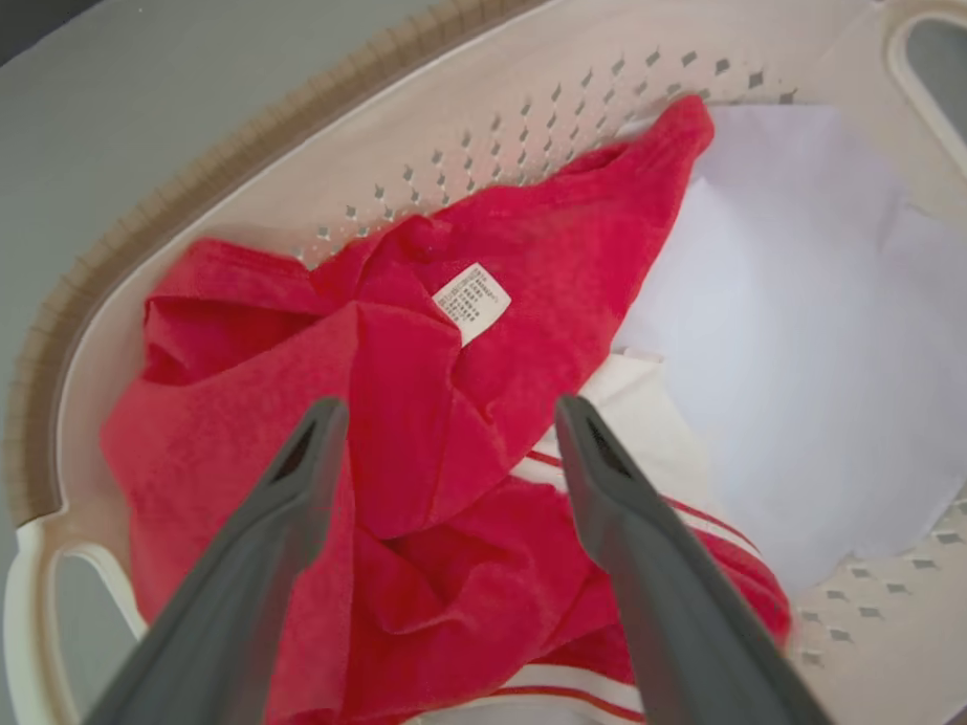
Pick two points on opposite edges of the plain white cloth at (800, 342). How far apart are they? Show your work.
True size ≈ 10.9 cm
Opposite edges: (707, 448), (917, 211)
Size in the image = √((917 − 707)² + (448 − 211)²) = 317 px
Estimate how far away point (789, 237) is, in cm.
20.5
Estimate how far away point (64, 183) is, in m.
0.30
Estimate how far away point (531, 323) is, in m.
0.19
